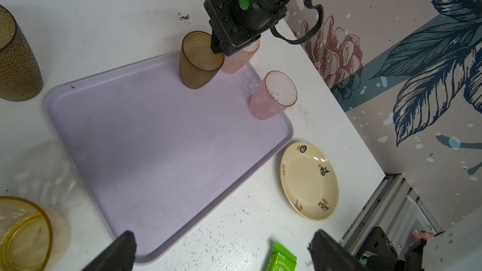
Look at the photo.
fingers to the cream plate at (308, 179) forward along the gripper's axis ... 252 mm.
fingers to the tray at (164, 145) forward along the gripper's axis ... 208 mm.
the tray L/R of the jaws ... Left.
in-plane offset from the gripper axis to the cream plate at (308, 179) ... Right 189 mm, then down 174 mm.
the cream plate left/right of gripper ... Right.
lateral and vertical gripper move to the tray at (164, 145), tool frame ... Left 94 mm, then down 67 mm.
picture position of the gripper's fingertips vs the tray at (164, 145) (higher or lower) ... Lower.
